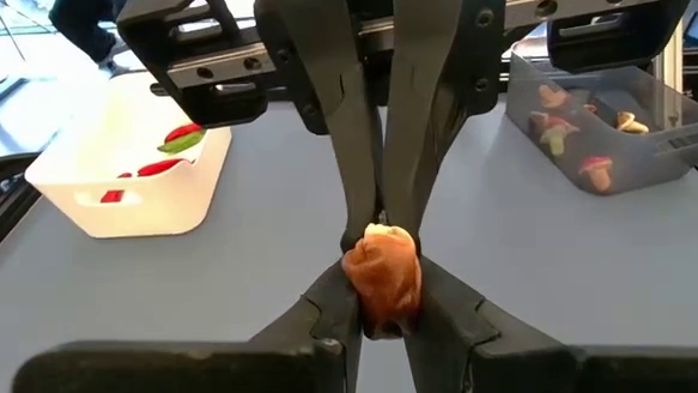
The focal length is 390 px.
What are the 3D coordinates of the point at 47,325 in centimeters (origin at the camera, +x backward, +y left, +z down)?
(-31.7, 25.0, 10.7)

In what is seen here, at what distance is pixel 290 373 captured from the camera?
0.114 ft

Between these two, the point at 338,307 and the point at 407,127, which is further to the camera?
the point at 407,127

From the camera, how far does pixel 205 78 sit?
0.487ft

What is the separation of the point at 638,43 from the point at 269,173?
35.9 cm

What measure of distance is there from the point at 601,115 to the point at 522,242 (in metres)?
0.236

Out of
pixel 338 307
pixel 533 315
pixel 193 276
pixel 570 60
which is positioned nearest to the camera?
pixel 338 307

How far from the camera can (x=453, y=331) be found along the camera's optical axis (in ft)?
0.210

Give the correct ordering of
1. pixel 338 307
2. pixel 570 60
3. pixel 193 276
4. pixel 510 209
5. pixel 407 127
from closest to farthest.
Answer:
pixel 338 307 < pixel 407 127 < pixel 570 60 < pixel 193 276 < pixel 510 209

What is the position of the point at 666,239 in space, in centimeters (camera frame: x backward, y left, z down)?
(-34.4, -28.4, 3.8)

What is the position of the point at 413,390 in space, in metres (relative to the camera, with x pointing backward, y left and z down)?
(-0.266, -0.045, 0.134)

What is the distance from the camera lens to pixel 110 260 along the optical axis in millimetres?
363

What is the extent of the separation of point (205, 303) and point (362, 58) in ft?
0.891

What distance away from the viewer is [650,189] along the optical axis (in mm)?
387

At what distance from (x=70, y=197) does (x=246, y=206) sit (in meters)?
0.153

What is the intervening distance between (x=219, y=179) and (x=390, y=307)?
38.8 centimetres

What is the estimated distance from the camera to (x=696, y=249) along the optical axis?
13.16 inches

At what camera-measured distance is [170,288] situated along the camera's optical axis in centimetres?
33.7

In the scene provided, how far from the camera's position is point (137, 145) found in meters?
0.477

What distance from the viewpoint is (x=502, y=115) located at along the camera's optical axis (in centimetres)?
49.4

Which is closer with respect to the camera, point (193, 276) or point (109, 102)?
point (193, 276)

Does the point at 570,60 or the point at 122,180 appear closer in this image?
the point at 570,60

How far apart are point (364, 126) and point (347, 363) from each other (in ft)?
0.238
